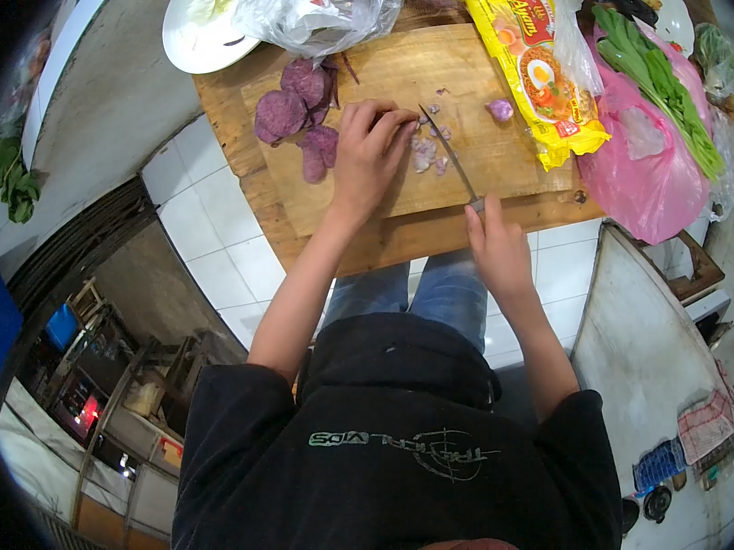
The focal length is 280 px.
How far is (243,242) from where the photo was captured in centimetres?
146.1

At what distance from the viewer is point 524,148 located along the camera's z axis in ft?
0.927

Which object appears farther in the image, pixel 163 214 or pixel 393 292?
pixel 163 214

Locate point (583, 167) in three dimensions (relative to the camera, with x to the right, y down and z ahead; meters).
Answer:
(0.301, -0.154, 0.288)

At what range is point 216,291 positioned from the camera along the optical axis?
1621 millimetres

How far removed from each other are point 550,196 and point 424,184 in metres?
0.203

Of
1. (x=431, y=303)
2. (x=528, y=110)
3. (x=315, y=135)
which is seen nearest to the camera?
(x=528, y=110)

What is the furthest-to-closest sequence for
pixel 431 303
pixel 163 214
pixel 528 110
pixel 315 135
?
pixel 163 214, pixel 431 303, pixel 315 135, pixel 528 110

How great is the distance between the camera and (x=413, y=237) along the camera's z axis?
0.417 m

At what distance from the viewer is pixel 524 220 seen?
376 millimetres

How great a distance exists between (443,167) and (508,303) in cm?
18.2

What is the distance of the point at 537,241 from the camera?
1.157 metres

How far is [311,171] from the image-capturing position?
0.326m

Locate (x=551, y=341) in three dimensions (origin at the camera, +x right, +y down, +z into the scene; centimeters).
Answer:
(23.3, 8.7, 29.7)

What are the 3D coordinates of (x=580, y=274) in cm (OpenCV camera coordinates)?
(120.3, -0.3, 126.1)

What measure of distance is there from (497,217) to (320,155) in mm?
222

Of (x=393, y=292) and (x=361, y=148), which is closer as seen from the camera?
(x=361, y=148)

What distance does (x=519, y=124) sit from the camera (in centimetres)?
26.5

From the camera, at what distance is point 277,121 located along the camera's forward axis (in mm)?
280

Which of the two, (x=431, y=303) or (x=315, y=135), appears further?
(x=431, y=303)

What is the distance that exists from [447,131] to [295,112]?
0.175 m

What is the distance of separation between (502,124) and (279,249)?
0.385 meters

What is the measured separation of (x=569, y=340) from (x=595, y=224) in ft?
2.827
